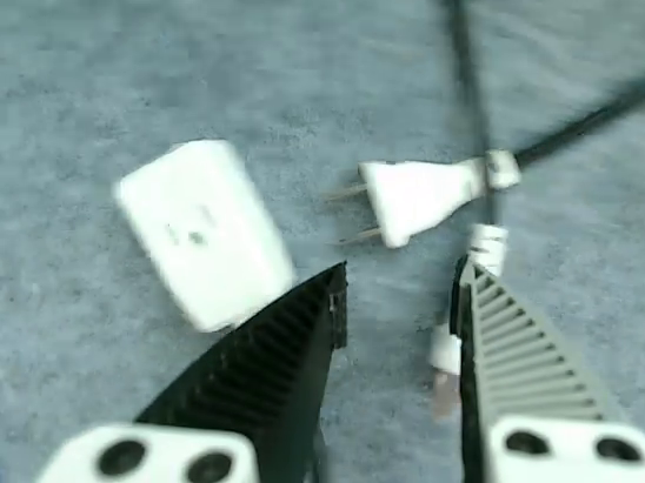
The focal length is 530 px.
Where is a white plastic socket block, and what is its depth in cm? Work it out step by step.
Location: (204, 234)
Edge pixels: (153, 265), (263, 201)
Apparent size = sqrt((263 - 153)**2 + (265 - 201)**2) = 127 px
Real size ~ 3.3 cm
Distance = focal length * real size / apparent size = 530 * 3.3 / 127 = 13.8 cm
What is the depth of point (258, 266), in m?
0.13
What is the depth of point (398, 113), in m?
0.14
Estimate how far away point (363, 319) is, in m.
0.15
